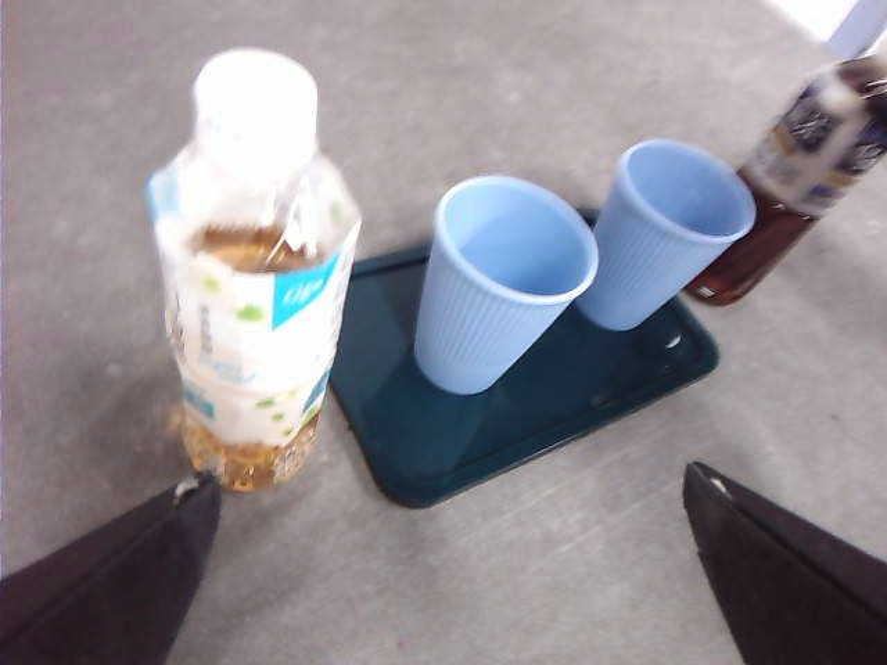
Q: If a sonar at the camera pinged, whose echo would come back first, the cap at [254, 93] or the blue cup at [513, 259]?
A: the cap
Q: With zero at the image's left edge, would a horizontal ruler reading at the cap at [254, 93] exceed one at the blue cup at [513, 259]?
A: no
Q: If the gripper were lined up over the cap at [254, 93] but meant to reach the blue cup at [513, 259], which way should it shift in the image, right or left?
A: right
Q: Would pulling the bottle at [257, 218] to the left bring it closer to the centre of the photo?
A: no
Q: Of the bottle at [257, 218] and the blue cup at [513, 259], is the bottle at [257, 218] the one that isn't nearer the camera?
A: no
